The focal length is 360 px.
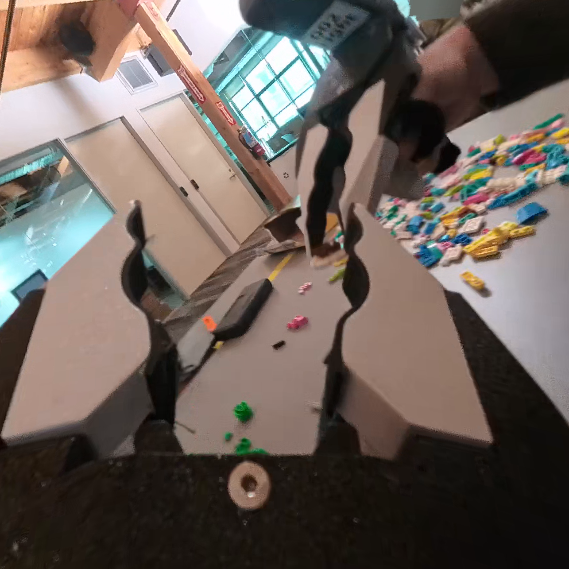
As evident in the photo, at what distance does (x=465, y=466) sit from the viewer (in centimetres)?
6.4

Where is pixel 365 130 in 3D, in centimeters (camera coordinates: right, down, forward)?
(4.5, -8.9, 19.8)

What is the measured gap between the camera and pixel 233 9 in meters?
4.25

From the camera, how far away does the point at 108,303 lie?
82 mm

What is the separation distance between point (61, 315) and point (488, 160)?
0.56 m

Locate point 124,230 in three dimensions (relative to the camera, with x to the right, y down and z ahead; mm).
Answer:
(-50, -17, 105)

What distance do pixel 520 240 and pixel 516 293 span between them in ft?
0.24

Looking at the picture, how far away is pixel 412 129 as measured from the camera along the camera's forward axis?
0.21m

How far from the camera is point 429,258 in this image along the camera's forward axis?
15.31 inches

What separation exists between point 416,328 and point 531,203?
0.35 m

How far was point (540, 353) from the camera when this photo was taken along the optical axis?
0.24 metres

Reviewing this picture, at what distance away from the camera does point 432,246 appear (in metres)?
0.41

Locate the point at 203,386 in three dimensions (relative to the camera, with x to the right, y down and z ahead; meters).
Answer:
(-0.110, 0.127, 0.480)

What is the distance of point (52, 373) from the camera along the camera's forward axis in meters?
0.07

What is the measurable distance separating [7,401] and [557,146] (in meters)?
0.52

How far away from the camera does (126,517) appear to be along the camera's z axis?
0.05 meters
